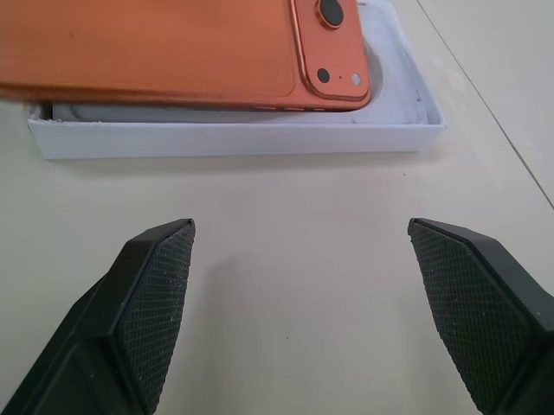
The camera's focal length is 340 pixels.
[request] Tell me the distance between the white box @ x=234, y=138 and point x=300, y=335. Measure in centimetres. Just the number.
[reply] 8.4
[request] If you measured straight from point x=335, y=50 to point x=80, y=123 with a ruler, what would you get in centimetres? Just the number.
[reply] 11.9
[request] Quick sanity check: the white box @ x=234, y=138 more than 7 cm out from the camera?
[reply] Yes
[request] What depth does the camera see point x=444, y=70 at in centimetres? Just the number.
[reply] 24.9
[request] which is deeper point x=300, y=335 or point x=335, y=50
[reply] point x=335, y=50
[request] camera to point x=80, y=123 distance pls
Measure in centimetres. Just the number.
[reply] 12.0
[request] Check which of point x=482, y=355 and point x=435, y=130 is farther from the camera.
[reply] point x=435, y=130
